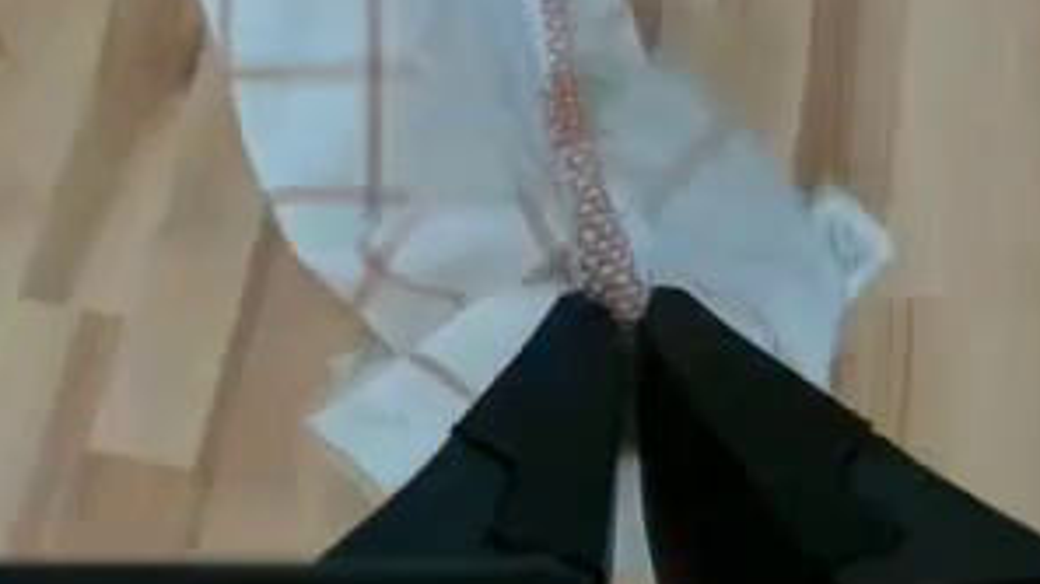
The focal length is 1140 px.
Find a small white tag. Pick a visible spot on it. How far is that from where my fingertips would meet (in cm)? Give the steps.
Where the fingertips would meet: at (636, 355), depth ≈ 11.0 cm
Small white tag: at (859, 243), depth ≈ 49.3 cm
Ahead = object depth - fingertip depth = 49.3 - 11.0 = 38.3 cm
Right of the fingertips ≈ 13.3 cm
Down from the fingertips ≈ 1.8 cm
Total distance = √(ahead² + right² + down²) = √(38.3² + 13.3² + 1.8²) = 40.6 cm
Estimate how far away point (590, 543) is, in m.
0.061
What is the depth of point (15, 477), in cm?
44.5
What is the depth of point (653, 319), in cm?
9.8
